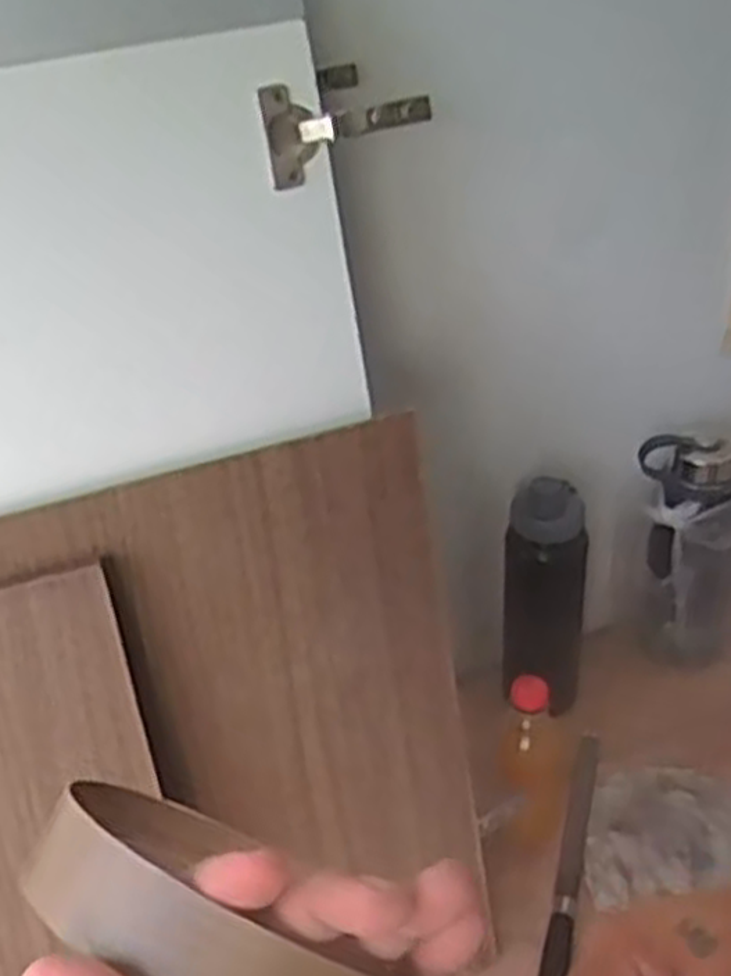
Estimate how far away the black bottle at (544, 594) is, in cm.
100.9
